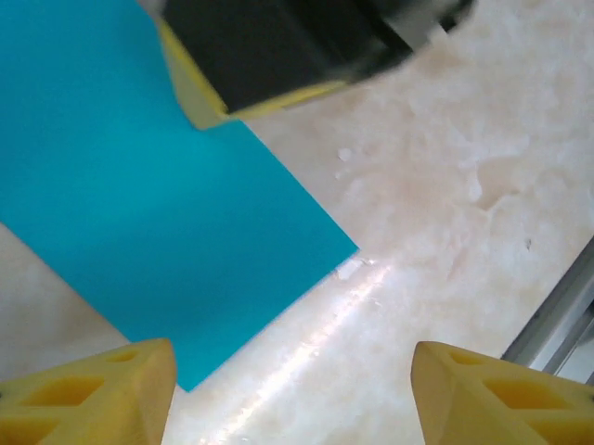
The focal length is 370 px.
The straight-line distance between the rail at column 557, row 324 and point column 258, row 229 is 0.191 meters.
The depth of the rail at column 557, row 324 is 0.217 meters.
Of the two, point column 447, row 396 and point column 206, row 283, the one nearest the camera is point column 447, row 396.
